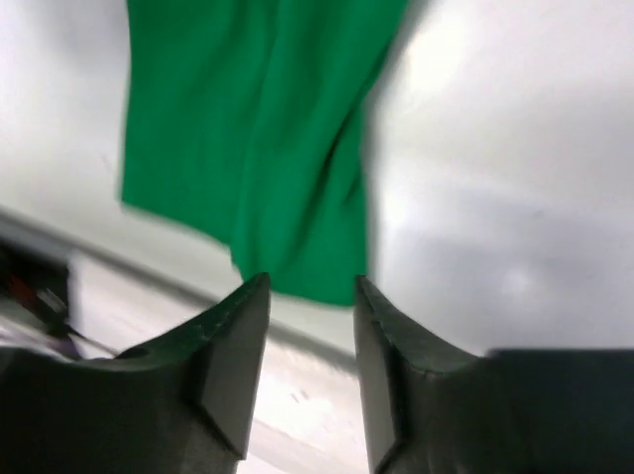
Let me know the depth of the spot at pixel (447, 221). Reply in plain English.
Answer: The camera is 22.8 centimetres from the spot at pixel (447, 221).
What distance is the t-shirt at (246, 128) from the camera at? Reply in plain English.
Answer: Depth: 25.1 centimetres.
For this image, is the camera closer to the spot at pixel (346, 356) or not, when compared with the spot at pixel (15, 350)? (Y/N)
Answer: N.
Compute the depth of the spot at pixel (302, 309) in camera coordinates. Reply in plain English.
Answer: 28.8 centimetres or so.
